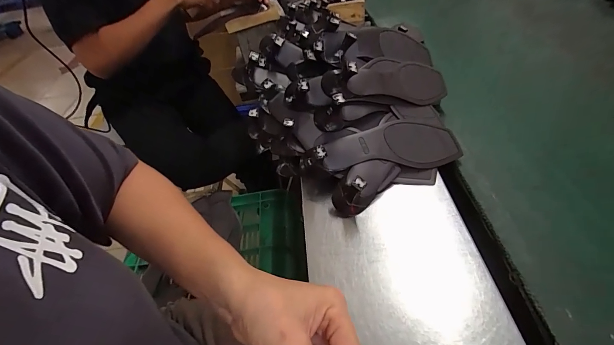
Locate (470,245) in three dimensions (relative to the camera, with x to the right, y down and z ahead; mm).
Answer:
(190, 85, 374)

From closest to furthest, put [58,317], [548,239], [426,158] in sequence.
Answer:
[58,317] < [548,239] < [426,158]

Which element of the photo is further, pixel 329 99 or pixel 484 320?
pixel 329 99

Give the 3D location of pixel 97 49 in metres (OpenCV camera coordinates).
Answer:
(-0.516, -0.303, 0.790)

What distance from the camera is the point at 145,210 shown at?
0.977 feet

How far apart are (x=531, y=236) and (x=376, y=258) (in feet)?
0.630

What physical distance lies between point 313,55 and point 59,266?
0.438 m

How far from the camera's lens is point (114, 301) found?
0.198m

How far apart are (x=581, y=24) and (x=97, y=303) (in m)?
0.983

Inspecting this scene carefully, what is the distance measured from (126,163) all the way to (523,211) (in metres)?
0.476

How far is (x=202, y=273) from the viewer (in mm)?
262

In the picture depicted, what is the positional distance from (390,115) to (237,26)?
643 millimetres

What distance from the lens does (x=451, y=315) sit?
0.323 m

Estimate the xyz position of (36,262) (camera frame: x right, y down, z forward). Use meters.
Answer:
(-0.149, 0.049, 0.177)

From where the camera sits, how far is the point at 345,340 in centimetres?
22.9

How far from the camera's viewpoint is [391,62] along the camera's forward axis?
1.722 ft

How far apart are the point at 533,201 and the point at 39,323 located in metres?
0.503

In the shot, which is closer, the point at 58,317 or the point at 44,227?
the point at 58,317

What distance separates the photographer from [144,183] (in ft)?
1.081

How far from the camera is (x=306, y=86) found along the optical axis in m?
0.440

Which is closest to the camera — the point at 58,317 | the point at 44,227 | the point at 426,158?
the point at 58,317

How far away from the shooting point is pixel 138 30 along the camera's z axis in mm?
832
